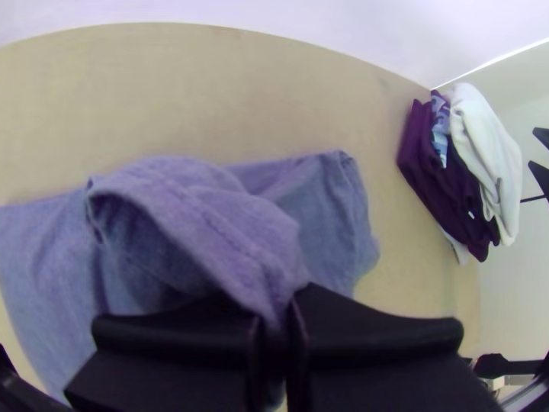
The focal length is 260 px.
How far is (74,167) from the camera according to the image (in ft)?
0.552

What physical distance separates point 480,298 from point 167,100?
873mm

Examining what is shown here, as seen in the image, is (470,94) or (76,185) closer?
(76,185)

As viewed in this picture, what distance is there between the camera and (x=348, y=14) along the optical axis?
16.05 inches

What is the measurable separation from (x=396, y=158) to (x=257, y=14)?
0.345m

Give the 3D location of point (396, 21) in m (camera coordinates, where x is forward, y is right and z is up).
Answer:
(0.436, 0.273, 0.416)

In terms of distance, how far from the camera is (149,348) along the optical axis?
38 millimetres

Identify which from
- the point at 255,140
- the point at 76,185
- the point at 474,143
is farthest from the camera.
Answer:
the point at 474,143

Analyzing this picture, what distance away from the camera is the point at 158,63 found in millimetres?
220

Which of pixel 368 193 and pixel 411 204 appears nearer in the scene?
pixel 368 193

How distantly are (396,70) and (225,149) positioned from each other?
694 mm

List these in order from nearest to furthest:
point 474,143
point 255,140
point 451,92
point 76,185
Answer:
point 76,185
point 255,140
point 474,143
point 451,92

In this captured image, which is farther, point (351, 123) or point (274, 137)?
point (351, 123)

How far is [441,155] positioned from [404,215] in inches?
4.63

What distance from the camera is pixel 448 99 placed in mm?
382

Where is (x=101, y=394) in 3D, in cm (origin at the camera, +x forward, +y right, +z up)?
(2.8, -2.9, -3.1)

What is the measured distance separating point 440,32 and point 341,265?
0.669 metres

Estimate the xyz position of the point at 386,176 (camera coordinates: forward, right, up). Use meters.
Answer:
(0.367, 0.167, 0.044)

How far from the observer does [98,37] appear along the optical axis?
0.186m

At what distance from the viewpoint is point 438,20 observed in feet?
1.380

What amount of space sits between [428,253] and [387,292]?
144 mm

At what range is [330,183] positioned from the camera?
23.9 centimetres

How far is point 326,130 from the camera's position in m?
0.318
